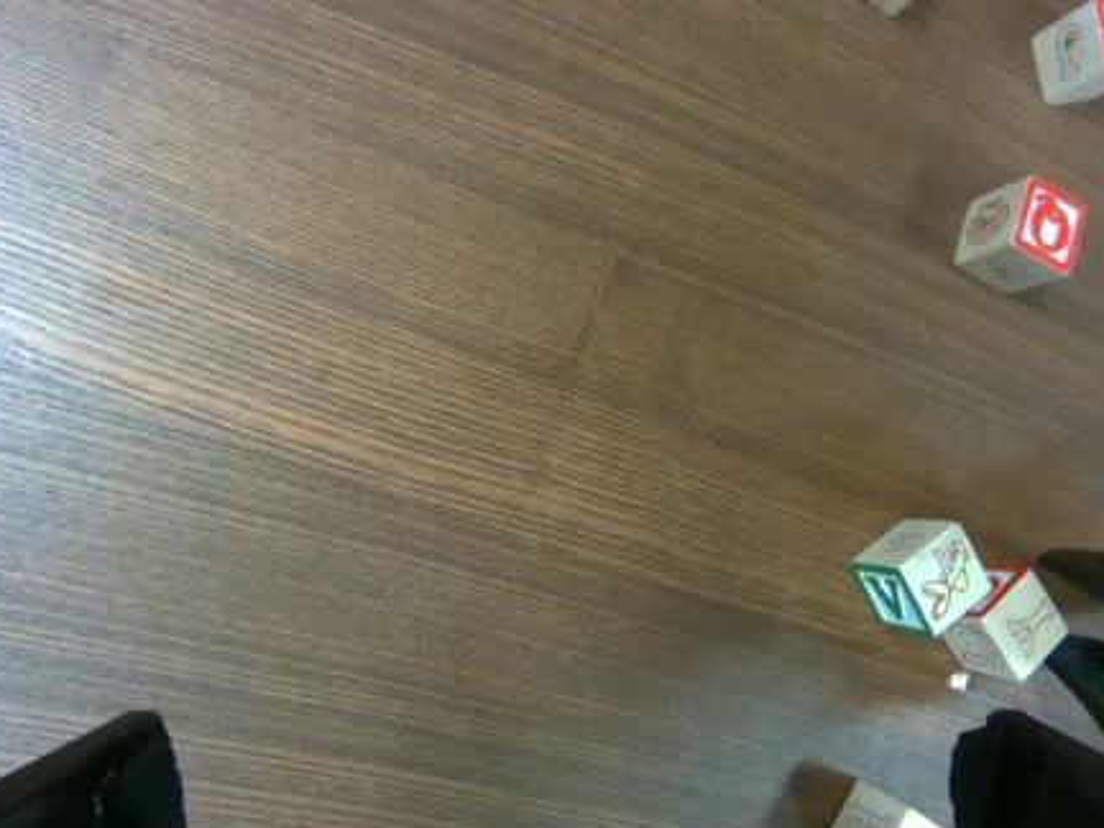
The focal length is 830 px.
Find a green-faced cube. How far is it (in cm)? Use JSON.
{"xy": [921, 576], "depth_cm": 28.5}
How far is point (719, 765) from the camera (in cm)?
29.2
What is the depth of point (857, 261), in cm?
31.8
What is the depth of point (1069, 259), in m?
0.310
